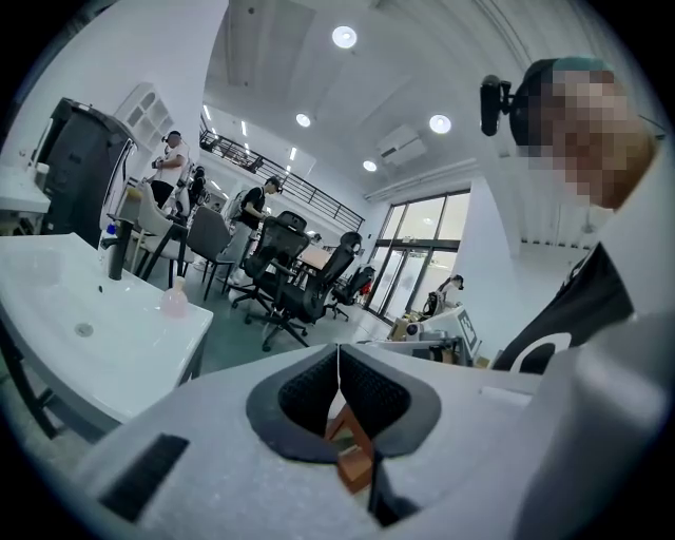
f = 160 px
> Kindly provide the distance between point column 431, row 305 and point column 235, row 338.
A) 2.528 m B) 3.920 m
A
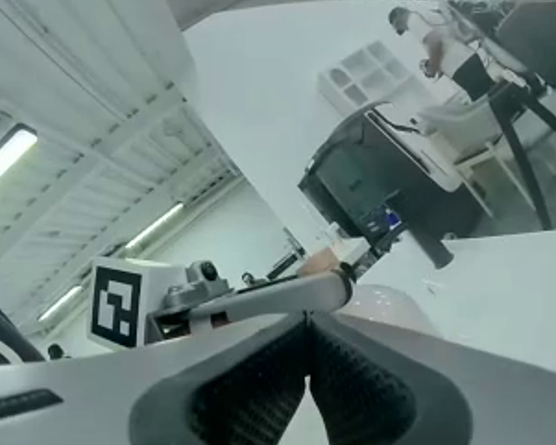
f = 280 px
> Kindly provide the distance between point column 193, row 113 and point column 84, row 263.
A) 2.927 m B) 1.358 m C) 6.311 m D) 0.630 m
A
